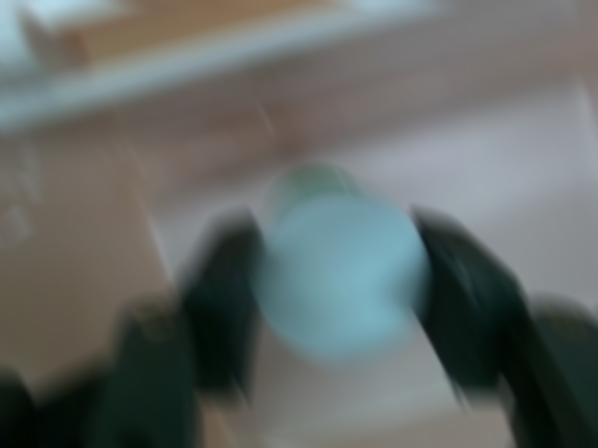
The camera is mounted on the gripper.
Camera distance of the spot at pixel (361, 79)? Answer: 0.169 m
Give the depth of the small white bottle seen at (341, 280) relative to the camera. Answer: 0.089 m
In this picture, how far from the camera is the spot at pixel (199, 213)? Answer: 0.178 m
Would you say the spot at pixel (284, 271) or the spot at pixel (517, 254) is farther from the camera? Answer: the spot at pixel (517, 254)
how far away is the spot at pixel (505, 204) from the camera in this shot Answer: 0.186 m
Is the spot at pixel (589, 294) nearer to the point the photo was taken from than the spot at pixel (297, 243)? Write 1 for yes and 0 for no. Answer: 0
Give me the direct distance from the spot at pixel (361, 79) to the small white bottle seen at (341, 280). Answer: 0.110 m
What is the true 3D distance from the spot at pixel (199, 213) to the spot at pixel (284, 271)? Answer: 0.100 m
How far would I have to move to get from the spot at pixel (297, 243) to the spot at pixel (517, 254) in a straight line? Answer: 0.146 m
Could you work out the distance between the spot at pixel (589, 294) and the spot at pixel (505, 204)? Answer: 0.064 m
